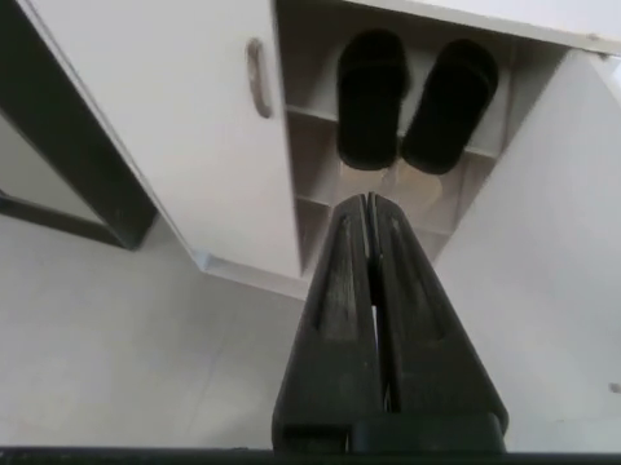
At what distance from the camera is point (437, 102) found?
46.6 cm

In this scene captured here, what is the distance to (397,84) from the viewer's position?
1.550 feet

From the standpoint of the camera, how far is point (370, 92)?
0.481 m

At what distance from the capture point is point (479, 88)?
0.445m

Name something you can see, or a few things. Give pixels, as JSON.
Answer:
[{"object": "black slippers", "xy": [371, 103]}, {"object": "pale floor", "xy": [93, 336]}, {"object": "open door", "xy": [585, 270]}]
